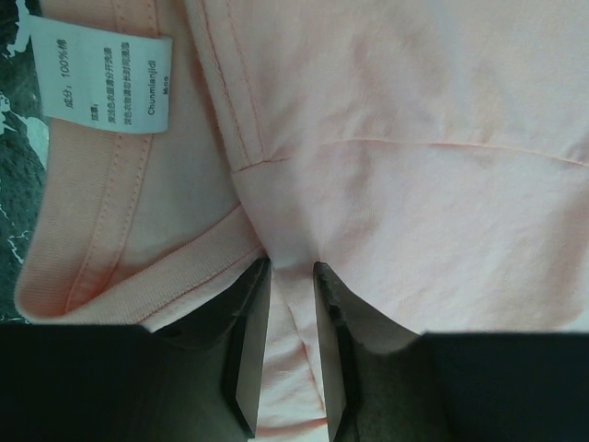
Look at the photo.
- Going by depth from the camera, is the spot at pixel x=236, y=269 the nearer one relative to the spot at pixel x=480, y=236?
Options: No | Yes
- Yes
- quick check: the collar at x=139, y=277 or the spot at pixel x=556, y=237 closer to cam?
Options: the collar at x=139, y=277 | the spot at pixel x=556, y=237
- the collar at x=139, y=277
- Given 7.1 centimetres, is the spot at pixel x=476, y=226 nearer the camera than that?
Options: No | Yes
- No
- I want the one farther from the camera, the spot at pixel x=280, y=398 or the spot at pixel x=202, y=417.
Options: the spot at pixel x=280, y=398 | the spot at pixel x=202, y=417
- the spot at pixel x=280, y=398
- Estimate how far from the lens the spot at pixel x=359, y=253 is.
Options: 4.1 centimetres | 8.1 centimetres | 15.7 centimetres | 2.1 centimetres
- 15.7 centimetres
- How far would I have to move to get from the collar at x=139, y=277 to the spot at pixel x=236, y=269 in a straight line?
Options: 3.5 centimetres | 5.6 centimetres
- 3.5 centimetres
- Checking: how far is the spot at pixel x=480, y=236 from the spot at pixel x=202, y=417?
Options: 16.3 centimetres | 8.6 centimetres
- 16.3 centimetres
